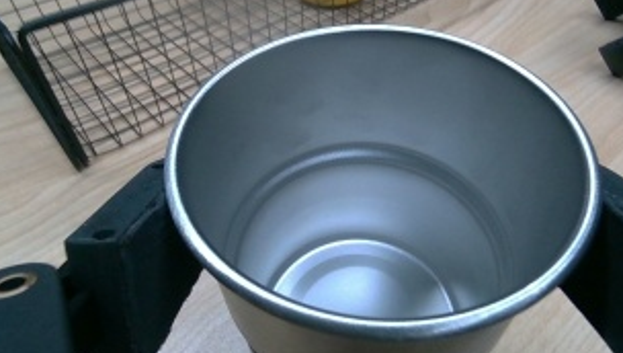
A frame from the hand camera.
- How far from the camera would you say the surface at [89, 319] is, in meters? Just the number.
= 0.065
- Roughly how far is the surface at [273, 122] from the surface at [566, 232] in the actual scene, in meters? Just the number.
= 0.063
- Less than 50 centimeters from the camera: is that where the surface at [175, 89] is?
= Yes.
